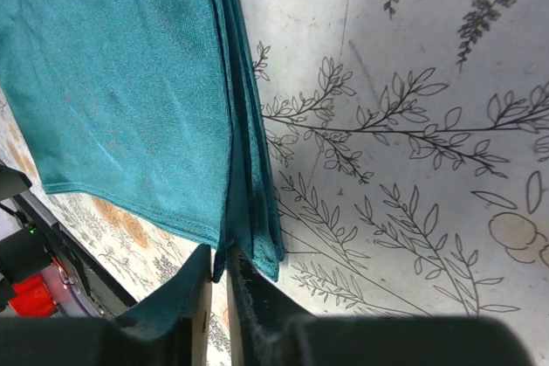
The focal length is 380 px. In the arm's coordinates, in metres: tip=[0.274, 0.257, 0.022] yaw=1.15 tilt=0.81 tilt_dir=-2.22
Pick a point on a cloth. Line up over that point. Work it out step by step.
Cloth: at (120, 65)
Spot straight below the gripper: (247, 229)
Offset right in the picture: about -0.075 m
Offset up in the picture: about 0.051 m
Picture right, in the arm's axes = (cos(yaw), sin(yaw)) = (cos(1.15), sin(1.15)) = (0.408, 0.913)
Picture up, in the arm's axes = (-sin(yaw), cos(yaw)) = (-0.913, 0.408)
Move = offset right * picture right + offset up * picture up = -0.075 * (0.408, 0.913) + 0.051 * (-0.913, 0.408) = (-0.077, -0.048) m
New position = tip + move = (0.274, 0.257) + (-0.077, -0.048) = (0.197, 0.209) m
Length of the move = sqrt((-0.077)^2 + (-0.048)^2) = 0.091 m
Lined up to begin with (within 0.02 m)? 0.091 >= 0.02, so no
